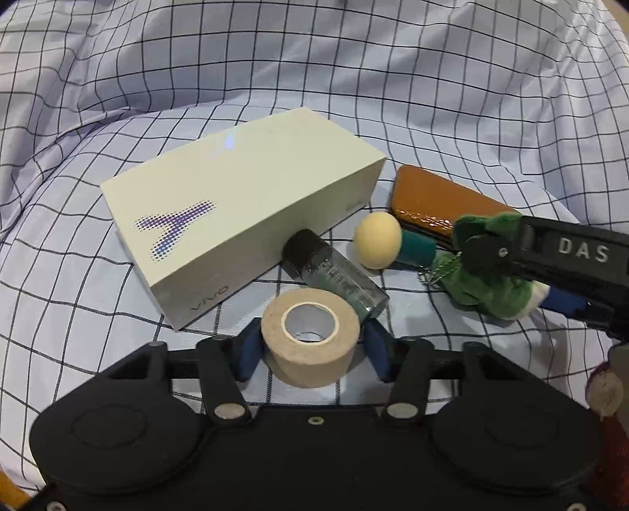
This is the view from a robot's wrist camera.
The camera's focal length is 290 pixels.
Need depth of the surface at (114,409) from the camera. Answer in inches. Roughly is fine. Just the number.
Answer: 2
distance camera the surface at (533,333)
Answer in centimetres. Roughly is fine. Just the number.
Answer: 17
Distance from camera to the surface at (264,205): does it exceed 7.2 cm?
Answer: Yep
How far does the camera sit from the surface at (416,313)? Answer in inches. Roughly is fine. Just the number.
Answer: 7
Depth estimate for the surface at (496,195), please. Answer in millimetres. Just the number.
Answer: 296
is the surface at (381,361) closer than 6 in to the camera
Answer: Yep
